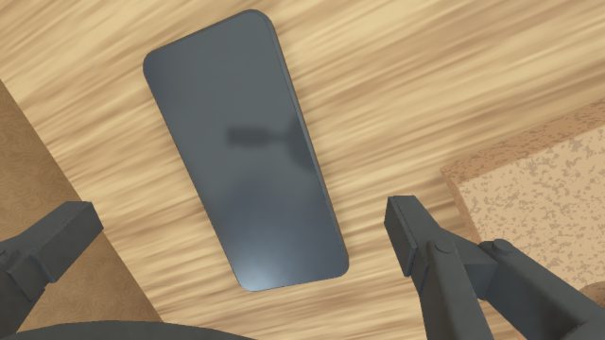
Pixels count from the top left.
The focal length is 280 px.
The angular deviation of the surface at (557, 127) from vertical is 0°.
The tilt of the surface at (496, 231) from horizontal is 0°.
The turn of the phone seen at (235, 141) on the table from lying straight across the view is 71°.
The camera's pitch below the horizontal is 70°.
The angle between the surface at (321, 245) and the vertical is 90°.
